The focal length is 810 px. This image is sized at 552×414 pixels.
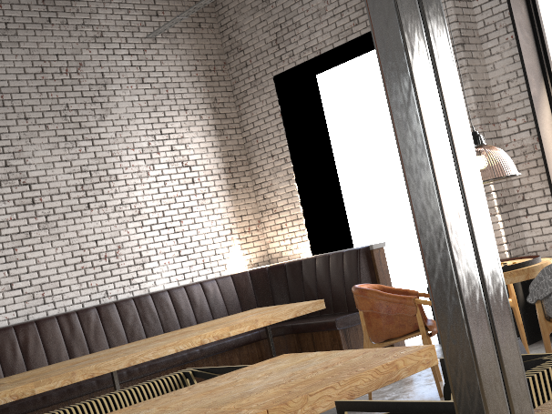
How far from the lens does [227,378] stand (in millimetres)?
3853

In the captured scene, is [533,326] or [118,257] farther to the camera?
[118,257]

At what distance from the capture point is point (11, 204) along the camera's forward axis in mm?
8079

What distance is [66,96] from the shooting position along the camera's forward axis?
343 inches

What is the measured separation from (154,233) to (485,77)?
3.97 metres

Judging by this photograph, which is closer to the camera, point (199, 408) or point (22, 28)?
point (199, 408)

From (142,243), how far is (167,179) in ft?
2.79

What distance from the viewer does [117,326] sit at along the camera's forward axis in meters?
8.04

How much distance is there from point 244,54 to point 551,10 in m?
3.92

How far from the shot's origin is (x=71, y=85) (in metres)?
8.79

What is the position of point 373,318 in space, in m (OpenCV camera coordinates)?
(0.73, 0.85, 6.09)

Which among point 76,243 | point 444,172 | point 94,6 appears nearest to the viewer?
point 444,172

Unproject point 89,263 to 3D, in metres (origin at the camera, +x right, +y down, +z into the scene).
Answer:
(-1.98, 0.60, 8.53)

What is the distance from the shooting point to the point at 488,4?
24.7ft

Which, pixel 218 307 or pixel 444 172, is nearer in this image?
pixel 444 172

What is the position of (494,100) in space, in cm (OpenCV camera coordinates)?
(203, -99, 761)

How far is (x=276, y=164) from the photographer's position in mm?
9877

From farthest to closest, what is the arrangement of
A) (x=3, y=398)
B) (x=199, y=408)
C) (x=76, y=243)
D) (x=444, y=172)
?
(x=76, y=243), (x=3, y=398), (x=199, y=408), (x=444, y=172)

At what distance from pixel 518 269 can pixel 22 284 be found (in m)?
4.81

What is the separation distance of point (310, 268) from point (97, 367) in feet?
11.6

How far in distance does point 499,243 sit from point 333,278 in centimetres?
200

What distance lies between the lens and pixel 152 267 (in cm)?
903

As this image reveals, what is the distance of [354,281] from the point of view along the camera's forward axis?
847 cm
